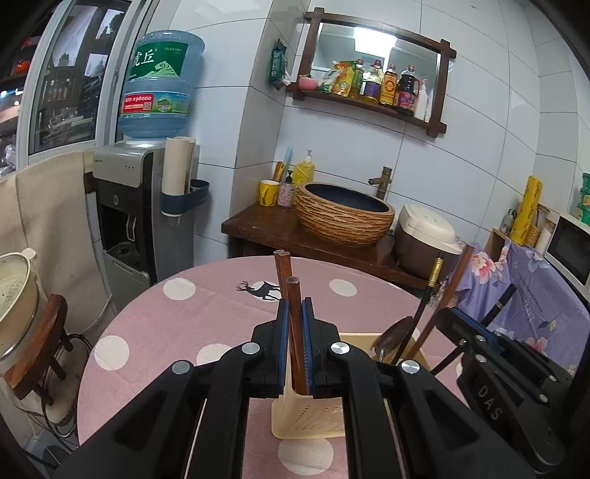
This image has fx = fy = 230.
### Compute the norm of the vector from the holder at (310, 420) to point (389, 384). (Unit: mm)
around 164 millimeters

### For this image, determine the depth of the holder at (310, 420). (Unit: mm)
around 172 millimeters

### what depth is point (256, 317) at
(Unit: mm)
around 400 millimeters

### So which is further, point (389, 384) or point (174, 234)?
point (174, 234)

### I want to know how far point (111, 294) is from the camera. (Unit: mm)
around 766 millimeters

